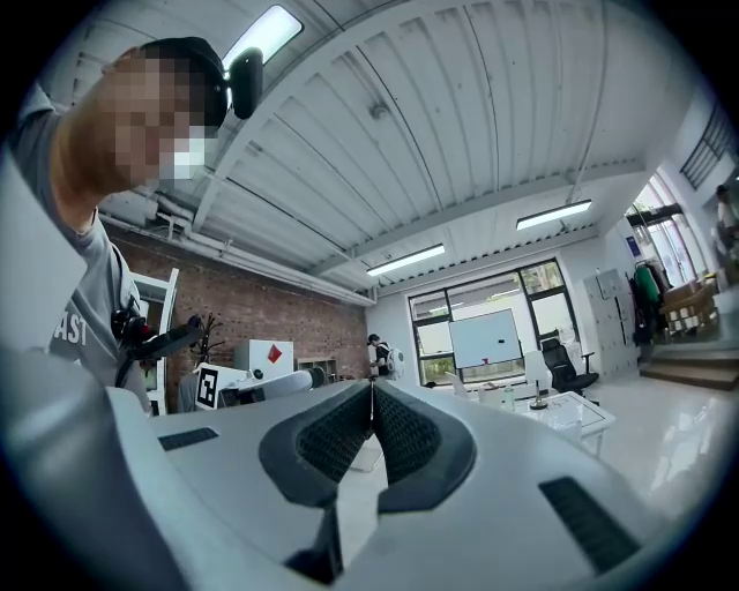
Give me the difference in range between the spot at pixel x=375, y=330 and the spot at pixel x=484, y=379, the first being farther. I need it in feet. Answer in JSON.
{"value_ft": 4.2}
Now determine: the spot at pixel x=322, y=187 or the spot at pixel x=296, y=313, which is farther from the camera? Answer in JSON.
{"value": "spot at pixel x=296, y=313"}
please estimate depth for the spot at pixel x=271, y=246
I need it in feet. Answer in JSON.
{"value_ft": 7.8}
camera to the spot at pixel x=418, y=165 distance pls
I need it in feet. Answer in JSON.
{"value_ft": 4.6}
